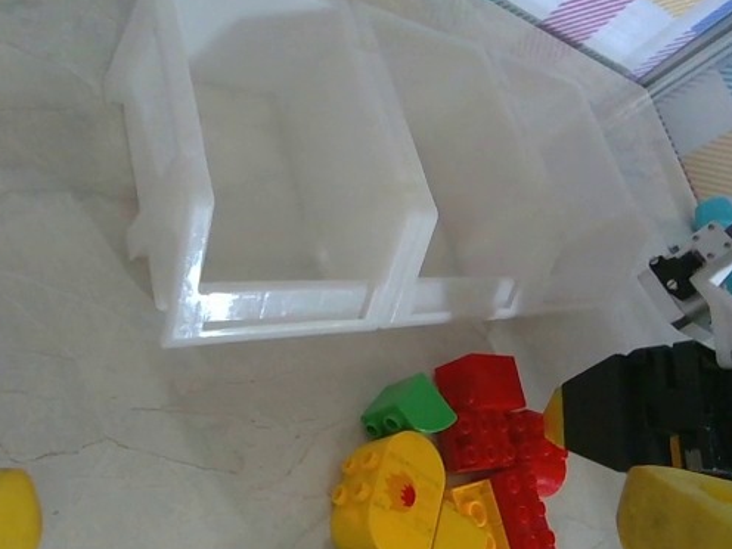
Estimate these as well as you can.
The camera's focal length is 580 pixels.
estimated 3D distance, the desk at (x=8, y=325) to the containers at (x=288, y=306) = 12 cm.
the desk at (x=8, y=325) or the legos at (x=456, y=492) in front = The desk.
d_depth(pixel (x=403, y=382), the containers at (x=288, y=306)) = 5 cm.
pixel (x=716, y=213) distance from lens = 72 cm.
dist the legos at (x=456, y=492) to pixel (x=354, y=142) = 20 cm.
